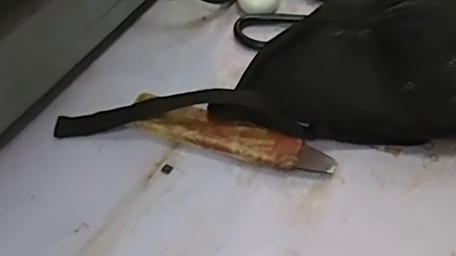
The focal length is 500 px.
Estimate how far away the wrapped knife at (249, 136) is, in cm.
43.0
